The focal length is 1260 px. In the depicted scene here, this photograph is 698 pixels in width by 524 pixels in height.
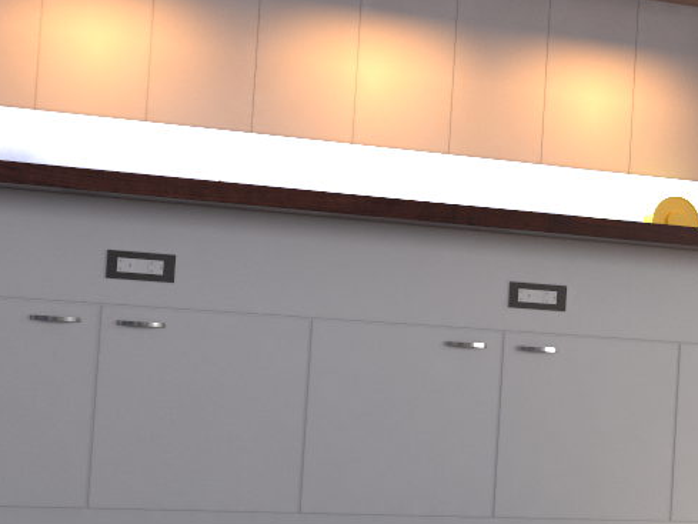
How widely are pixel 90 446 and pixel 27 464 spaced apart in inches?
5.9

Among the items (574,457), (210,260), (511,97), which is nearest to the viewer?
(210,260)

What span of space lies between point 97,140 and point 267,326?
9.90 feet

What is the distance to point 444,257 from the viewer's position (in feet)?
10.6

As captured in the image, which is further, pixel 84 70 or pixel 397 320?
pixel 84 70

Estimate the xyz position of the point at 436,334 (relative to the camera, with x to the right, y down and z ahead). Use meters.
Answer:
(0.22, 0.19, 3.22)

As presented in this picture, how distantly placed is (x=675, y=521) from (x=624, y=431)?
0.29 metres

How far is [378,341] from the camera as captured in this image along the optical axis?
3182 millimetres

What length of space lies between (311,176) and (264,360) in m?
3.13

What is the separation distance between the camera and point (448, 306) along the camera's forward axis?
3.24 meters

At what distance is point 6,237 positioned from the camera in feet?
9.63

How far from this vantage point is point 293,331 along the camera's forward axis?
123 inches

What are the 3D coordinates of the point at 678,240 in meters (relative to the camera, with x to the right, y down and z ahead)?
(0.86, -0.06, 3.30)

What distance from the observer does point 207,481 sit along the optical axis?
9.98 ft

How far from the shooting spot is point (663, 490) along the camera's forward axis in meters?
3.39

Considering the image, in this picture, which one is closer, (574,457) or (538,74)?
(574,457)

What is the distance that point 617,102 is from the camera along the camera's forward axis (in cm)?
638

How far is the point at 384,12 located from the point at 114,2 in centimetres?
127

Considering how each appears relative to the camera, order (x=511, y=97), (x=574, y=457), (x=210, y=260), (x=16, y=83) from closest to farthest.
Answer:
(x=210, y=260) < (x=574, y=457) < (x=16, y=83) < (x=511, y=97)

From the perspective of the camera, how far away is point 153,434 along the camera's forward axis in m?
3.01

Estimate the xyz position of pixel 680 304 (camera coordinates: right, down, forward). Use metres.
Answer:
(0.90, 0.12, 3.43)

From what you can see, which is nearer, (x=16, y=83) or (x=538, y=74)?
(x=16, y=83)

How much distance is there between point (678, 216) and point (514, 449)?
322 centimetres
